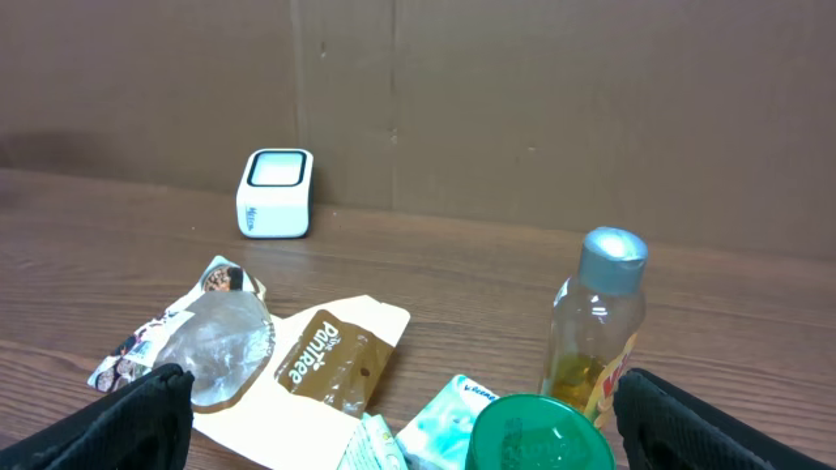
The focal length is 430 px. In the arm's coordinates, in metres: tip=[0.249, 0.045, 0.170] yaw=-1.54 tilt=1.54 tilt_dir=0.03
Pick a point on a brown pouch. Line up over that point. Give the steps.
Brown pouch: pixel (328, 370)
Spot straight below the gripper: below the picture
Offset right in the picture ≈ -0.055 m
Offset up in the picture ≈ 0.146 m
Picture right, in the arm's axes = (cos(yaw), sin(yaw)) = (cos(-1.54), sin(-1.54)) = (0.031, -1.000)
Picture up, in the arm's axes = (-sin(yaw), cos(yaw)) = (1.000, 0.031)
Move = offset right × picture right + offset up × picture up = -0.055 × (0.031, -1.000) + 0.146 × (1.000, 0.031) = (0.144, 0.060) m
Target = tip + move = (0.249, 0.045) + (0.144, 0.060) = (0.393, 0.105) m
Distance to move = √(0.144² + 0.060²) = 0.156 m
Lined up to begin with (within 0.02 m)? 0.156 ≥ 0.02, so no
